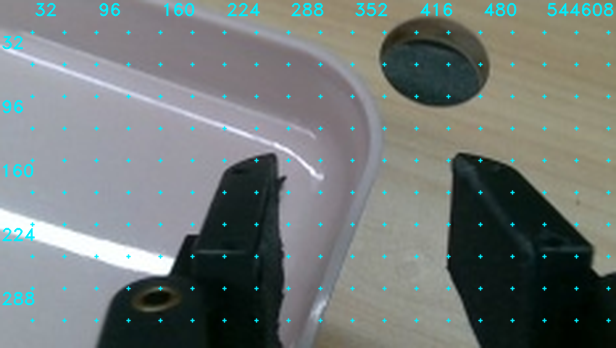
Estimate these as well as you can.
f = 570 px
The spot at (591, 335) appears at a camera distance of 0.07 m.
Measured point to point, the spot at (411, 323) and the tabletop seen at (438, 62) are 0.12 m apart.
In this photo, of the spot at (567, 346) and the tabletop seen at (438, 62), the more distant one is the tabletop seen at (438, 62).
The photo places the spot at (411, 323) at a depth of 0.21 m.
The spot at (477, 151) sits 0.24 m from the camera.
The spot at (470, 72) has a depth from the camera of 0.26 m.
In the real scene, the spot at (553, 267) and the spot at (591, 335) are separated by 0.01 m, point to point.
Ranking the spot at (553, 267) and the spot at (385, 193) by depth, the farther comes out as the spot at (385, 193).
